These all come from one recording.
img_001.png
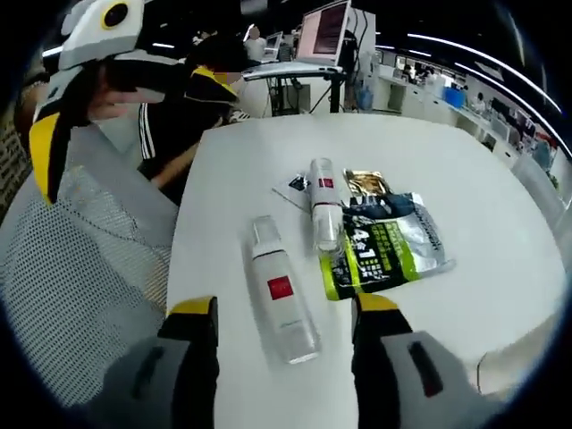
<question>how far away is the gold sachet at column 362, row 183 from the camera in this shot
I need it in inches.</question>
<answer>9.2</answer>
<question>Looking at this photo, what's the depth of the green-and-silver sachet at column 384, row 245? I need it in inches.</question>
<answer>6.5</answer>
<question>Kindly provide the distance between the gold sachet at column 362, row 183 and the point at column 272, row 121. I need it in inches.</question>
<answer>11.6</answer>
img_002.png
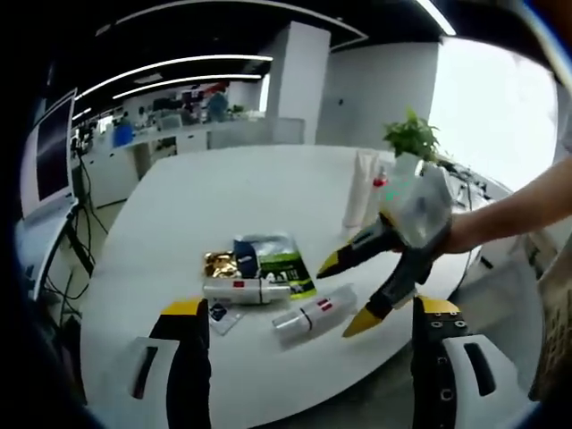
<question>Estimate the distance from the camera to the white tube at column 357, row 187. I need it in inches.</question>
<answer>13.0</answer>
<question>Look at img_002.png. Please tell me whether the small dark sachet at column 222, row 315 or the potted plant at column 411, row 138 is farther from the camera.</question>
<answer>potted plant</answer>
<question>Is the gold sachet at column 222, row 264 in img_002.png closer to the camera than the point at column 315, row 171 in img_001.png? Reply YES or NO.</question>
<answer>NO</answer>
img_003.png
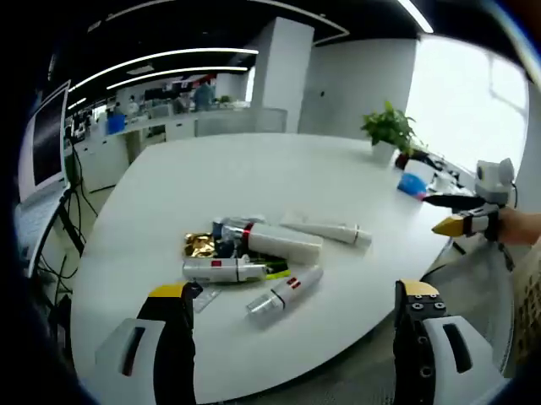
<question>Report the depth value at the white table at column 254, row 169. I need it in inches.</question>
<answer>23.3</answer>
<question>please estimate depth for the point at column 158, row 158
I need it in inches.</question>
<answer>24.4</answer>
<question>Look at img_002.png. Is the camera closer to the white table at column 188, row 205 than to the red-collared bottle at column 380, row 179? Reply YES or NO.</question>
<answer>NO</answer>
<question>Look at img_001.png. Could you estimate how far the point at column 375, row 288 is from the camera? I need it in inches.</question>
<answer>5.4</answer>
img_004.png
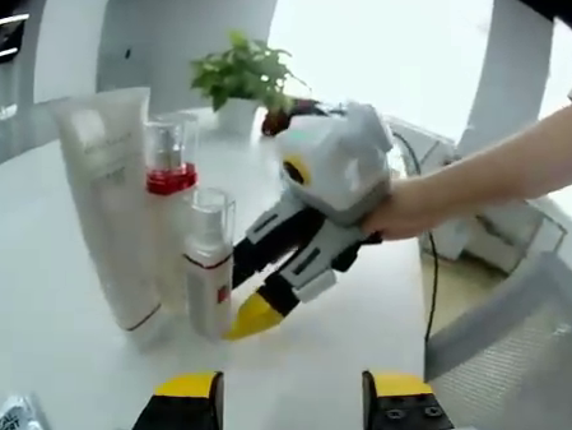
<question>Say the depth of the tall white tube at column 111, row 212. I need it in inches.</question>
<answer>4.9</answer>
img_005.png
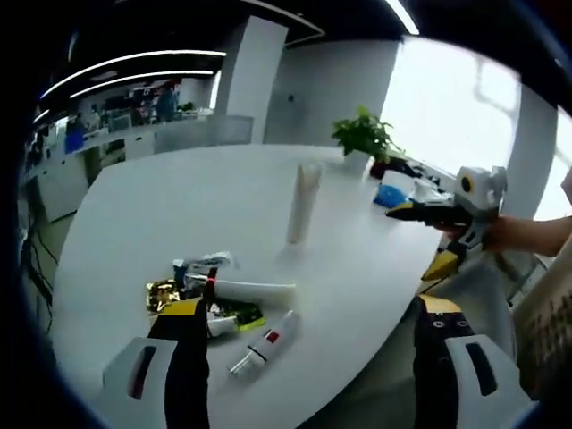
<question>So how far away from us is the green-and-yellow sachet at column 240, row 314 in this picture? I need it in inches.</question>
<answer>9.1</answer>
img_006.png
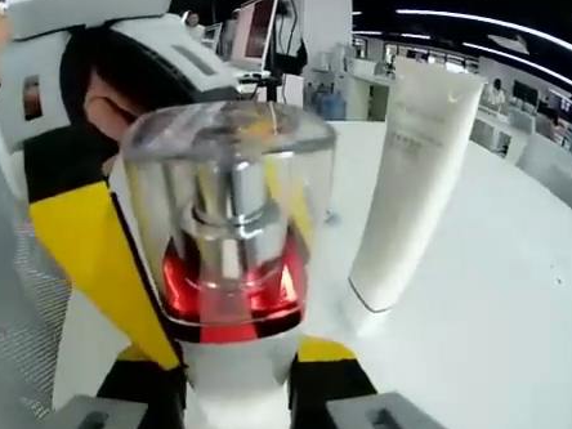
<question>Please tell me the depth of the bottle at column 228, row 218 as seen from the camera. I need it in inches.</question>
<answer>2.0</answer>
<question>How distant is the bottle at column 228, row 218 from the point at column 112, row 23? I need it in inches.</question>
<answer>4.3</answer>
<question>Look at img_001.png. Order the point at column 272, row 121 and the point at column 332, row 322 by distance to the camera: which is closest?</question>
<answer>point at column 332, row 322</answer>
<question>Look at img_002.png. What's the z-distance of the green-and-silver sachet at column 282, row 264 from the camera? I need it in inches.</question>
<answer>12.3</answer>
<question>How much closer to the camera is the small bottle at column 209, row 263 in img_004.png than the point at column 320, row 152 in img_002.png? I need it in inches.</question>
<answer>35.5</answer>
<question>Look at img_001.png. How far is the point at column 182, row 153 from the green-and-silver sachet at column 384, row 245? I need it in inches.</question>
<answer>22.8</answer>
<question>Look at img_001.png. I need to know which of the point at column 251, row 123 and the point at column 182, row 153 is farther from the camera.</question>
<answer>point at column 182, row 153</answer>
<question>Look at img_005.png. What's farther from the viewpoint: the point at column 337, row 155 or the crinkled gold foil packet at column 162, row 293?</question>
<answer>point at column 337, row 155</answer>
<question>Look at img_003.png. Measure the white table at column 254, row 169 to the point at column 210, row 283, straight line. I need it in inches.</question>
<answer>17.1</answer>
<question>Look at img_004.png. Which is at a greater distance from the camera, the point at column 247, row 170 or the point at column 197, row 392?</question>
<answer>point at column 247, row 170</answer>
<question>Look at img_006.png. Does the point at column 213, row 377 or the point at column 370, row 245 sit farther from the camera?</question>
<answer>point at column 370, row 245</answer>
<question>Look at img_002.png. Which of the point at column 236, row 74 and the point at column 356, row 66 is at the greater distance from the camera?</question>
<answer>point at column 236, row 74</answer>
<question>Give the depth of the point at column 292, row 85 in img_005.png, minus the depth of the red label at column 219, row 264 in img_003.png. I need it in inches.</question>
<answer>97.4</answer>
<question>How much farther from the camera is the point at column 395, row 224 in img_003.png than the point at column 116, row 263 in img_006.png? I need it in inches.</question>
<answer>14.3</answer>
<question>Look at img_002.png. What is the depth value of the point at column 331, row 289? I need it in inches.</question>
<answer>11.0</answer>
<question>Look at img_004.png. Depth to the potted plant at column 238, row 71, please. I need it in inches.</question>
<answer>30.3</answer>
